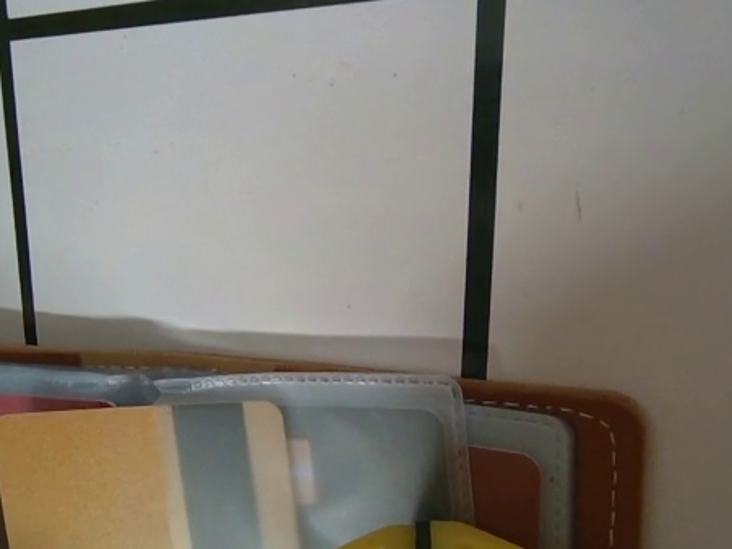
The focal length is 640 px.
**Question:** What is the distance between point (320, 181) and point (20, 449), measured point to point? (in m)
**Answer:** approx. 0.071 m

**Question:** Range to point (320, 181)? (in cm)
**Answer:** approx. 10.2 cm

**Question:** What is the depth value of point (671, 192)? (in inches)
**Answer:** approx. 3.1 in

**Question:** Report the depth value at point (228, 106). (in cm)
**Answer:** approx. 10.9 cm

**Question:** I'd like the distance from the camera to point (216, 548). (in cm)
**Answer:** approx. 10.6 cm

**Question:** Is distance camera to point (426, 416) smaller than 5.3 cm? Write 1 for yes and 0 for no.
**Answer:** 0

